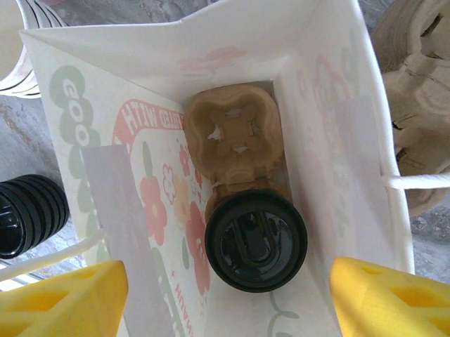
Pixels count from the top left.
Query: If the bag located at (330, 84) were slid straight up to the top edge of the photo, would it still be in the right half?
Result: yes
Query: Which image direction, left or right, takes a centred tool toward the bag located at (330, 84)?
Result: right
